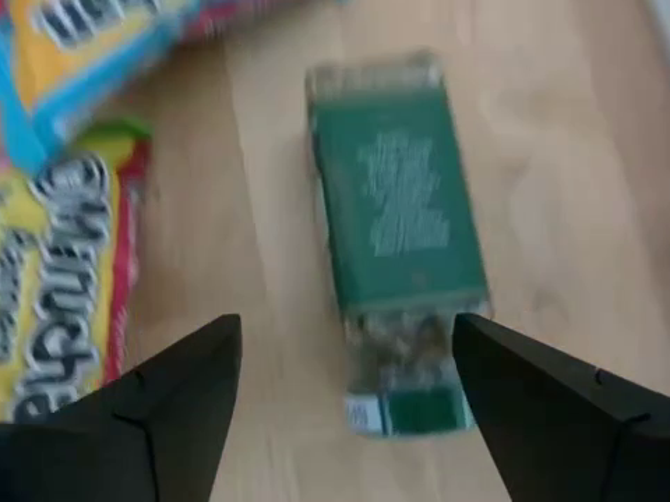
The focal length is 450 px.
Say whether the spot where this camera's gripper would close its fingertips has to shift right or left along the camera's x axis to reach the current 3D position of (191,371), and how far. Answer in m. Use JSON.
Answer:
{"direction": "left", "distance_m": 0.026}

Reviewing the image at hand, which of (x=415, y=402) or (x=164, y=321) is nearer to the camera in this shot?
(x=415, y=402)

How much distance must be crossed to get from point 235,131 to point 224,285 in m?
0.058

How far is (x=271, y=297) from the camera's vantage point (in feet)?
0.525

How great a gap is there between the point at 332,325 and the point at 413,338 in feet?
0.150

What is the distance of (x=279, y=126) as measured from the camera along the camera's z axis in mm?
171

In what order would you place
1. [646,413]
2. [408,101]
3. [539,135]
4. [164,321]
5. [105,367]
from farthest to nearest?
[539,135] > [164,321] > [408,101] > [105,367] > [646,413]

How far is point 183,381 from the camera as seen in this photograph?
6.8 cm

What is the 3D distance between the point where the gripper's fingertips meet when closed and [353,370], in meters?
0.020

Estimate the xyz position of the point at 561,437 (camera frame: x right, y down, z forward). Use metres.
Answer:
(0.034, 0.028, 0.071)

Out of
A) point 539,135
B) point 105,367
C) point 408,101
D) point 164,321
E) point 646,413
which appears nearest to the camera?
point 646,413

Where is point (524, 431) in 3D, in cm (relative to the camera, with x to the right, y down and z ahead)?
(3.3, 3.1, 8.0)

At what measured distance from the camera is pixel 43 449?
0.037m

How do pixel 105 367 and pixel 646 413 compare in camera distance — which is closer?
pixel 646 413

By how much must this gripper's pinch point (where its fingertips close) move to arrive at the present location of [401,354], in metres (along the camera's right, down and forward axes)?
(0.015, 0.008, 0.010)

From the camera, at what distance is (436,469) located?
15.6cm

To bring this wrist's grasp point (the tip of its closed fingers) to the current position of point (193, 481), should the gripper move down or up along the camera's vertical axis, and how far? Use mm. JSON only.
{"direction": "down", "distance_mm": 19}

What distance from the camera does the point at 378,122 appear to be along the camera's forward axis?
12.9 centimetres

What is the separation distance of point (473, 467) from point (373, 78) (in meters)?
0.132

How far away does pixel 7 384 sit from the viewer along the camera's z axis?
96mm

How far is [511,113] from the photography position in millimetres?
179

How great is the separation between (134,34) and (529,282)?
0.506 feet

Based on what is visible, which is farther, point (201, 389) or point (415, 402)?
point (415, 402)

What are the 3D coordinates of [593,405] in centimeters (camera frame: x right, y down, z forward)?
(3.6, 2.1, 6.5)

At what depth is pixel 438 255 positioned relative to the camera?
0.123 metres

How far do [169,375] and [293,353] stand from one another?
90 millimetres

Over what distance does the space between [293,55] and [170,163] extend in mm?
64
